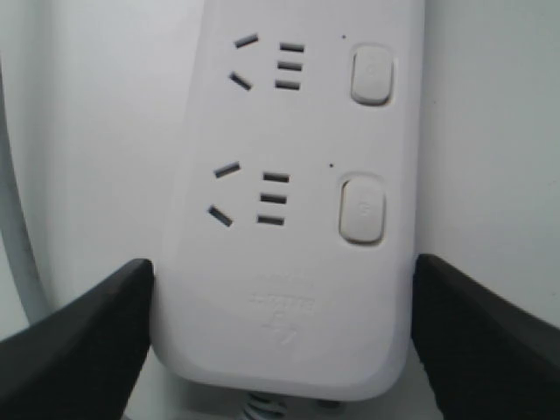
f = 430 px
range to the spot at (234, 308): 11.1 cm
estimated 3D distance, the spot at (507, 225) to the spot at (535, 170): 2.3 cm
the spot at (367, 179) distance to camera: 12.1 cm
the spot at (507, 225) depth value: 15.1 cm
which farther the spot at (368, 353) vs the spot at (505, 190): The spot at (505, 190)
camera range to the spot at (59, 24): 16.6 cm
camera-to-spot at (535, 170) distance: 15.5 cm
